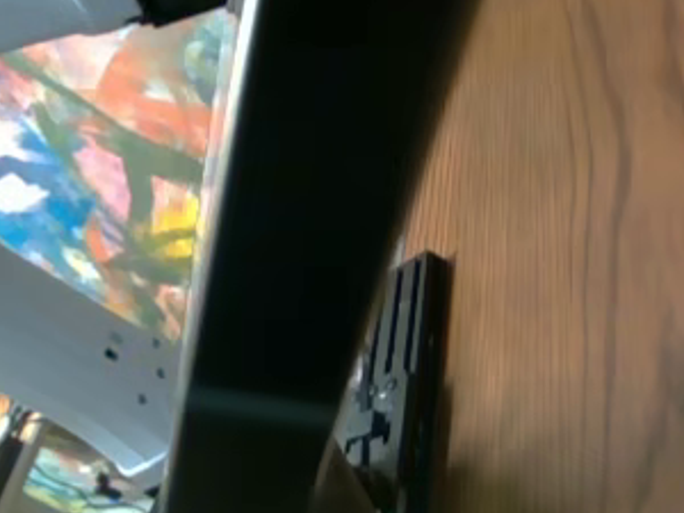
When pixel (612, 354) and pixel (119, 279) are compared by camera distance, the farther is pixel (119, 279).
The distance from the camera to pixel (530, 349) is 48 centimeters.
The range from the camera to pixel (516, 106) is 61 centimeters.
